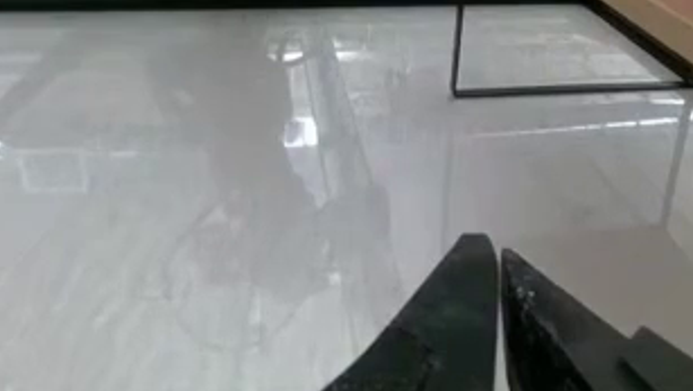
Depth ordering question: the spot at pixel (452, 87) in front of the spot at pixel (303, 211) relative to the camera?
no
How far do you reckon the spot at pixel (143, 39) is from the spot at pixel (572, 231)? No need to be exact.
39 cm
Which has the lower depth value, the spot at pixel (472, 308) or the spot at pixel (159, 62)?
the spot at pixel (472, 308)
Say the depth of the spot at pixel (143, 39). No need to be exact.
61 cm
